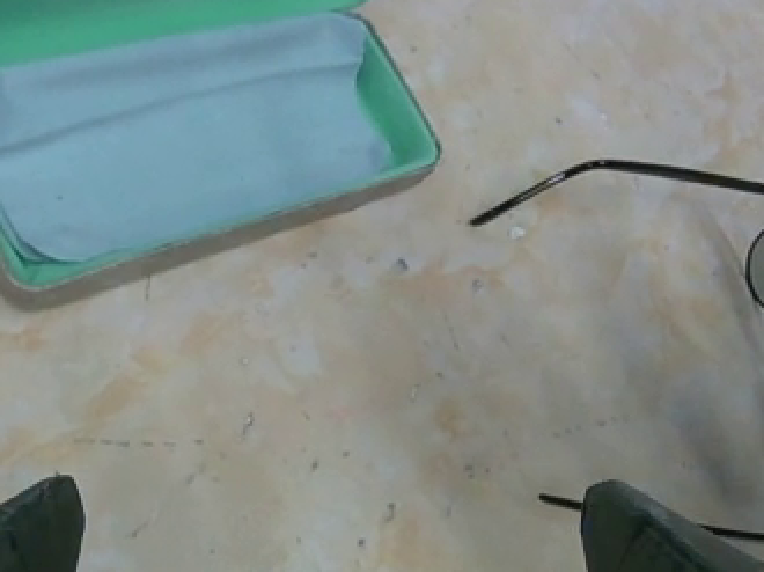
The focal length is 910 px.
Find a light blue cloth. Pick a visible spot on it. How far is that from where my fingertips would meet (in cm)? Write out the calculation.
Where the fingertips would meet: pixel (332, 505), depth ≈ 14.9 cm
Light blue cloth: pixel (163, 142), depth ≈ 29.0 cm
Forward = object depth - fingertip depth = 29.0 - 14.9 = 14.1 cm
Right of the fingertips ≈ -5.3 cm
Down from the fingertips ≈ -9.8 cm
Straight-line distance = √(forward² + right² + down²) = √(14.1² + (-5.3)² + (-9.8)²) = 18.0 cm
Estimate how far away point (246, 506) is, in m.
0.27
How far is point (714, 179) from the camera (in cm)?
40.3
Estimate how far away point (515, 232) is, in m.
0.35
